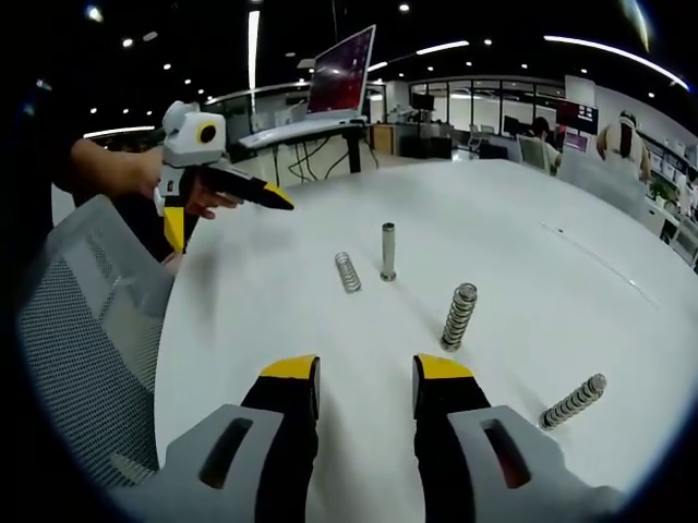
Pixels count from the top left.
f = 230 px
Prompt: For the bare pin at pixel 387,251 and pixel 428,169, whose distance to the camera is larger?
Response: pixel 428,169

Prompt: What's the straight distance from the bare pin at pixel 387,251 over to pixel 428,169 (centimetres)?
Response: 51.2

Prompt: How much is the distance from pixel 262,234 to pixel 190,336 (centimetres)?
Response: 19.9

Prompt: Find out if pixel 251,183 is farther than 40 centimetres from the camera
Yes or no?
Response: No

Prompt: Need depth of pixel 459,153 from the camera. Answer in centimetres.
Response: 454.5

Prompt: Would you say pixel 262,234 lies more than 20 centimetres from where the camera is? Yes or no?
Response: Yes

